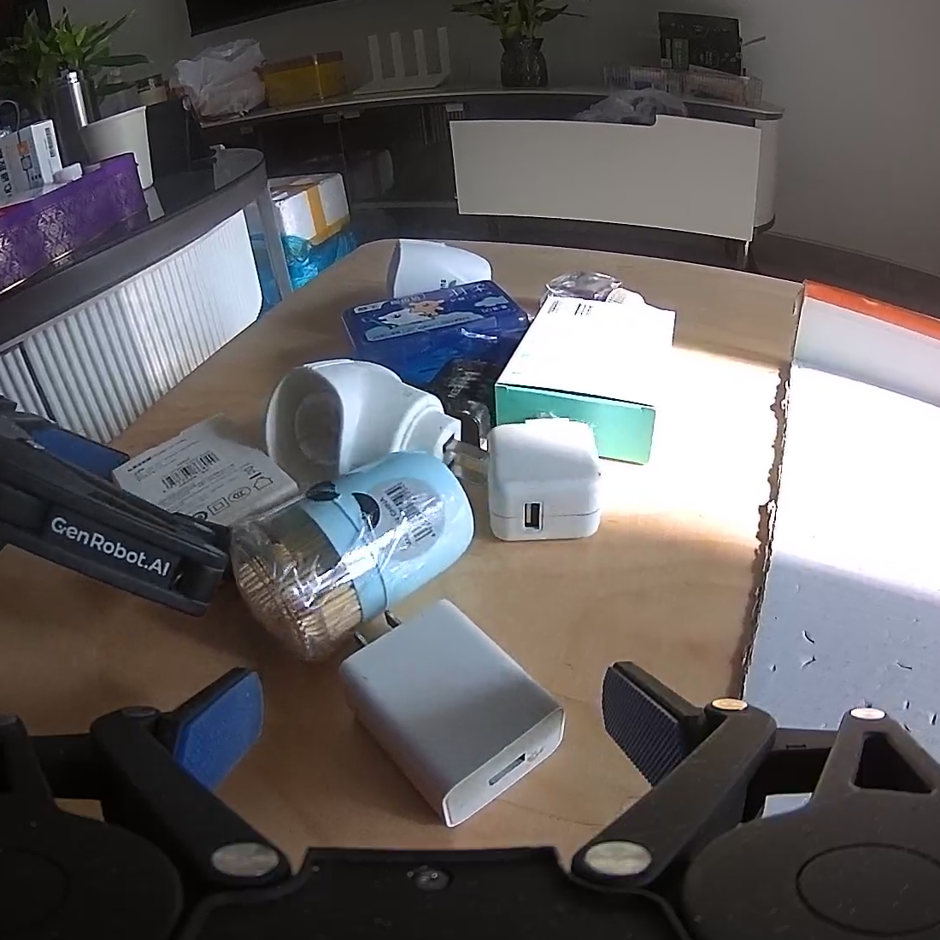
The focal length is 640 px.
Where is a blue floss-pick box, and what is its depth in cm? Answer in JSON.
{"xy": [415, 333], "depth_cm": 29.9}
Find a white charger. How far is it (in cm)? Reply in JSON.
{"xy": [543, 461], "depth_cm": 22.1}
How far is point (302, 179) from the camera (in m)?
1.29
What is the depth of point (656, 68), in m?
1.04
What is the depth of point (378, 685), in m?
0.16
